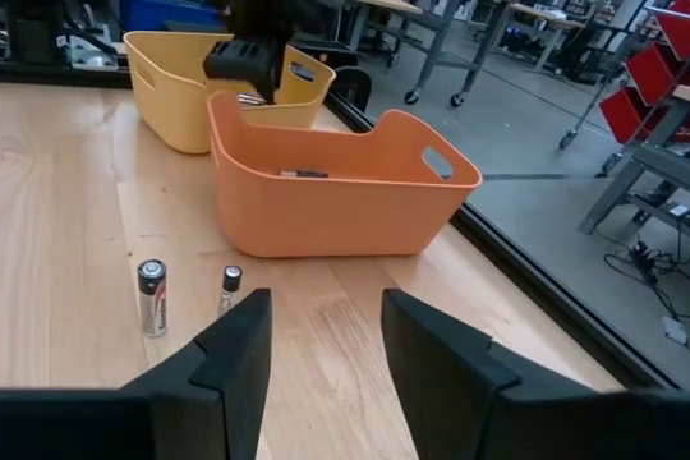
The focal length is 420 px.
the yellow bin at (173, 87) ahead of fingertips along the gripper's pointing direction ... 28.1 cm
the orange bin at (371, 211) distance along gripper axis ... 18.1 cm
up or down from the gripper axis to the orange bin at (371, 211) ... down
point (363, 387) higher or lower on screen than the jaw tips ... lower
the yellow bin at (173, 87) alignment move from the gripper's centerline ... 11.2 cm to the left, 4.7 cm up
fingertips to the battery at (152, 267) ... 13.2 cm
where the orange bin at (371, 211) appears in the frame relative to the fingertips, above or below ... above
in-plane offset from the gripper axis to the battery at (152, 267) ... 8.2 cm to the left, 3.6 cm down
